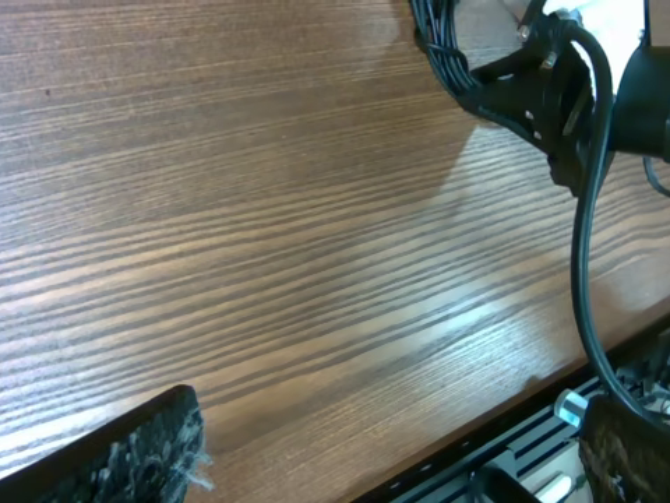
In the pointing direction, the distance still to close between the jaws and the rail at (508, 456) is 0.19 m.
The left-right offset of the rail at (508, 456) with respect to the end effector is 0.09 m right.
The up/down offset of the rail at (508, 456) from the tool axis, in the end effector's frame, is 0.25 m down.
